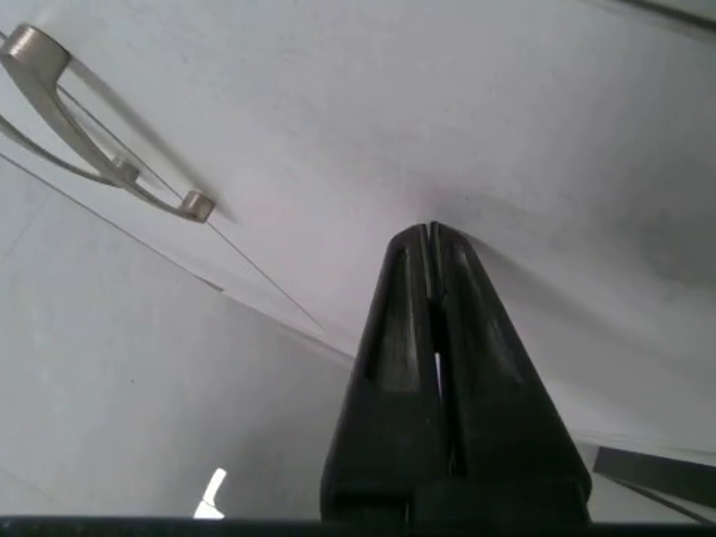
Identify whichever of the surface at (319, 452) and the surface at (17, 397) lies farther from the camera. surface at (17, 397)
Could you estimate how far the surface at (148, 376) is from the camera? In millimeters, please. 913
For this image, determine the depth of the surface at (120, 463). In millimeters, please. 905
I want to know how far the surface at (121, 382) is from the camera. In millimeters, please. 920
If I'm looking through this camera, how far away is the surface at (75, 343)? In millimeters, please. 948
